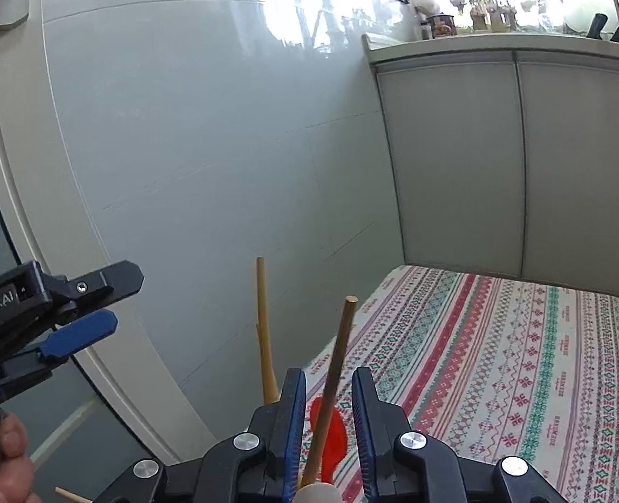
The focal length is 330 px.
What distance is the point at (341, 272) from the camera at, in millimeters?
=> I'd say 834 millimeters.
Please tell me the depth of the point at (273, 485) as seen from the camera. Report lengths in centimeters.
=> Roughly 6.1 centimeters.
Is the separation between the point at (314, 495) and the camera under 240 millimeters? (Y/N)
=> Y.
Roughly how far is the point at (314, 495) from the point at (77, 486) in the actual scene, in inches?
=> The distance is about 12.6 inches.
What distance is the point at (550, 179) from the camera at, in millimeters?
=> 692 millimeters.
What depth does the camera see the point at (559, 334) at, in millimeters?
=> 357 millimeters, roughly.
